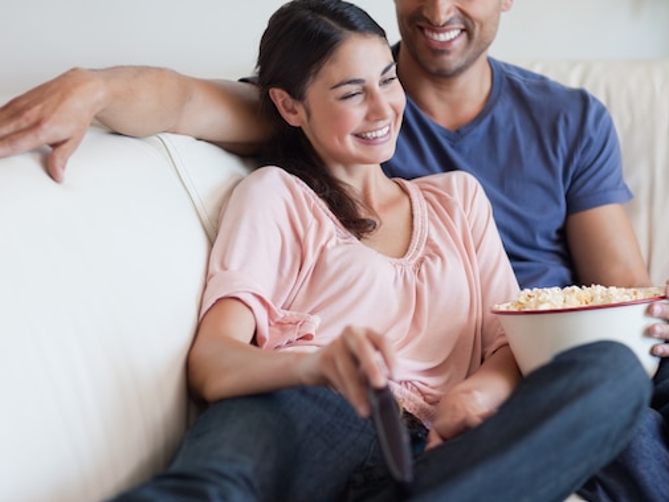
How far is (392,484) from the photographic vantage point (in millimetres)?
1123

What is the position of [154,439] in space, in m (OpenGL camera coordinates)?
(-0.23, -0.24, -1.38)

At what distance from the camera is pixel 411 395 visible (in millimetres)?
1512

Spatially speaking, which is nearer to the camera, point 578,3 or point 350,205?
point 350,205

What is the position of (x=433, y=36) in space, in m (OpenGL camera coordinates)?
(0.17, 0.37, -1.88)

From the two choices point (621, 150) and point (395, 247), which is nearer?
point (395, 247)

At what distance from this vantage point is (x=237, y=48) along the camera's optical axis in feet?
7.82

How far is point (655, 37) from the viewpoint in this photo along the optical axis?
7.64ft

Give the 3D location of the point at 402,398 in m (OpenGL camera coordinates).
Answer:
(0.09, -0.21, -1.50)

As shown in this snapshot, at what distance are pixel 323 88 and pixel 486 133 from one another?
0.41 meters

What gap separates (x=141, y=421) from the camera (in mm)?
1352

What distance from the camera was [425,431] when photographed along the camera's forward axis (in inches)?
59.0

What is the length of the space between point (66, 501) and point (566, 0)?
159cm

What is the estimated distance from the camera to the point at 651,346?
148cm

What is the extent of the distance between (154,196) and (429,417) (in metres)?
0.50

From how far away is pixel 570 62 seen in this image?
212cm

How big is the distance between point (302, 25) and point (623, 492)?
81cm

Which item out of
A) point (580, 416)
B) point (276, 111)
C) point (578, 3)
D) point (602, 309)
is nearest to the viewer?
point (580, 416)

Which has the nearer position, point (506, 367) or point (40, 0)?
point (506, 367)

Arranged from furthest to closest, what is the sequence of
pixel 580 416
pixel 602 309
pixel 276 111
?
pixel 276 111, pixel 602 309, pixel 580 416

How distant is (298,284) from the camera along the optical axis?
1556mm

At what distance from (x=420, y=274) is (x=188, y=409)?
0.39 m

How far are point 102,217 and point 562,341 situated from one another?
625 mm
